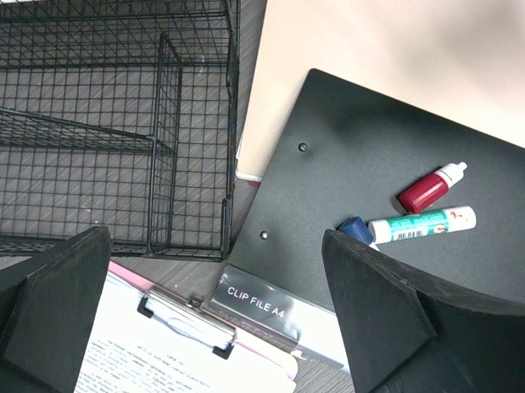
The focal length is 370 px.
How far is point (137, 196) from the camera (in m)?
0.363
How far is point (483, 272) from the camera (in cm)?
31.0
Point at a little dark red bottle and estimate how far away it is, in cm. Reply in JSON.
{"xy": [427, 190], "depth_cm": 30.4}
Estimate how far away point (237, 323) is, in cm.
33.2
